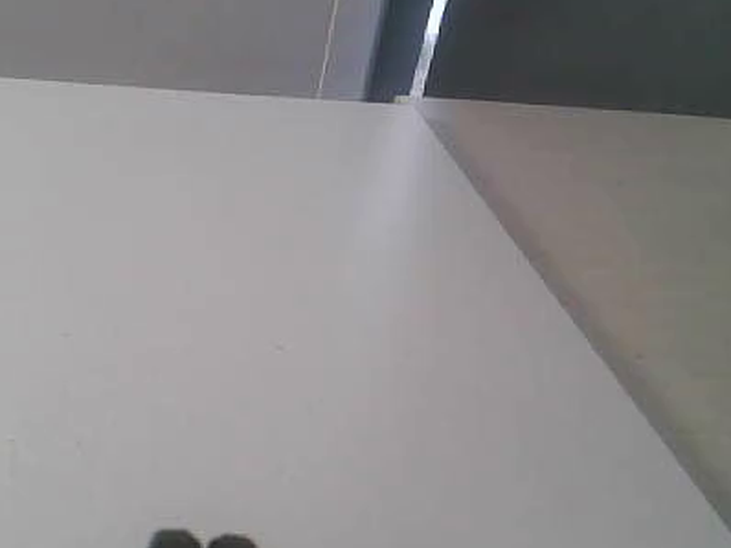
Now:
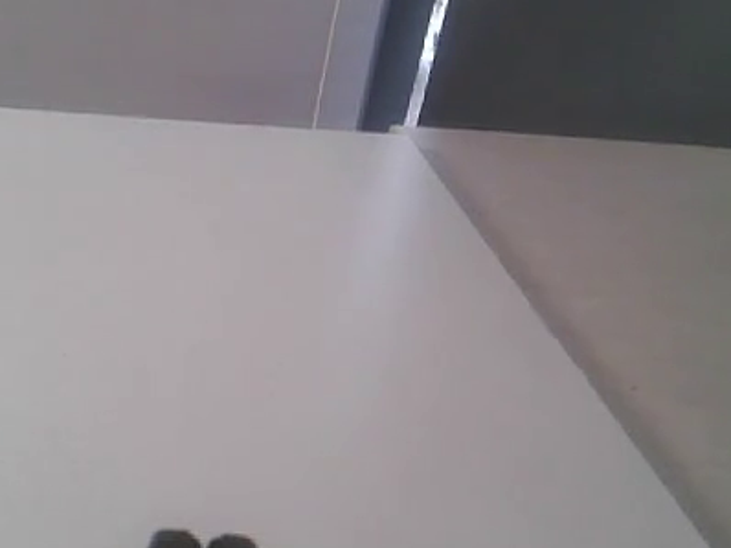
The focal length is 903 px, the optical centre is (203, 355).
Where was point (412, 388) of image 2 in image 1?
[417, 357]
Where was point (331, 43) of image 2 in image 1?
[336, 13]
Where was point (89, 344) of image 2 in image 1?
[91, 313]
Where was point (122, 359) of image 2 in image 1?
[124, 327]
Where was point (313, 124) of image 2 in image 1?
[317, 94]
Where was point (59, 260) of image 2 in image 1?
[61, 229]
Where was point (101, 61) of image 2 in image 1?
[104, 32]
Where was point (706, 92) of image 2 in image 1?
[715, 64]
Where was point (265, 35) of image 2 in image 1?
[269, 5]
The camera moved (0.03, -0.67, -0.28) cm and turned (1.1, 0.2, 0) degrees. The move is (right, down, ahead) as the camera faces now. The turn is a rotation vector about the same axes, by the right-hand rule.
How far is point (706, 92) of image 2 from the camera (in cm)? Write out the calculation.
Same point in image 1: (715, 64)
Lens distortion: small
With the camera's turn undone = (715, 64) rotated by (-1.1, -0.2, 0) degrees = (708, 84)
Disparity in y = 84 − 92 = -8 px, too small to triangulate
Estimated depth ≈ 85.7 cm
